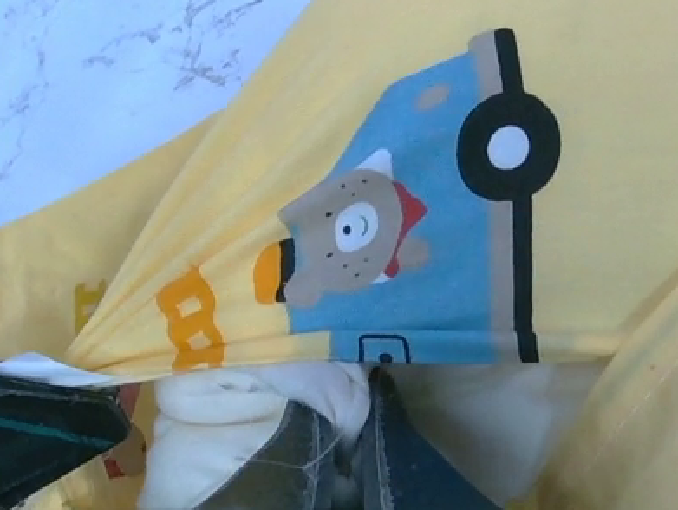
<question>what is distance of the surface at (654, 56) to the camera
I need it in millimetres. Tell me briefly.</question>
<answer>The range from the camera to the surface at (654, 56) is 142 mm.</answer>
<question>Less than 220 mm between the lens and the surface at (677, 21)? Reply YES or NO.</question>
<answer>YES</answer>
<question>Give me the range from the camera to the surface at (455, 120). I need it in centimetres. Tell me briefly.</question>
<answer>The distance from the camera to the surface at (455, 120) is 13.9 cm.</answer>
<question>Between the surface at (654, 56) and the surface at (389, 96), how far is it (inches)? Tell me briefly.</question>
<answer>The distance separating the surface at (389, 96) and the surface at (654, 56) is roughly 2.2 in.</answer>
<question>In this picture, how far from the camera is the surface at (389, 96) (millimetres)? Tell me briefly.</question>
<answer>The range from the camera to the surface at (389, 96) is 143 mm.</answer>
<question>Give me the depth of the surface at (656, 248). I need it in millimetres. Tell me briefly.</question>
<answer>The camera is separated from the surface at (656, 248) by 133 mm.</answer>
